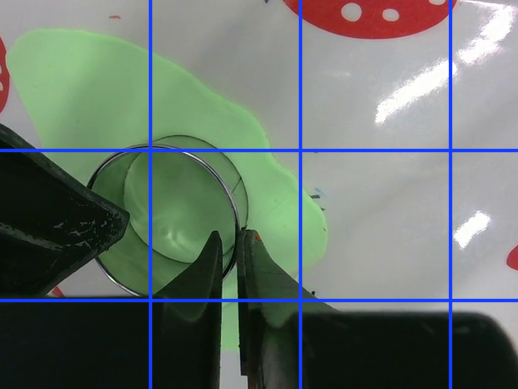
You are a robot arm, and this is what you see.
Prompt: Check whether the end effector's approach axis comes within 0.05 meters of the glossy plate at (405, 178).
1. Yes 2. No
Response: 2

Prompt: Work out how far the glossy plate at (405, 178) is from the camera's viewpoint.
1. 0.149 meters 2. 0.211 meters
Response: 1

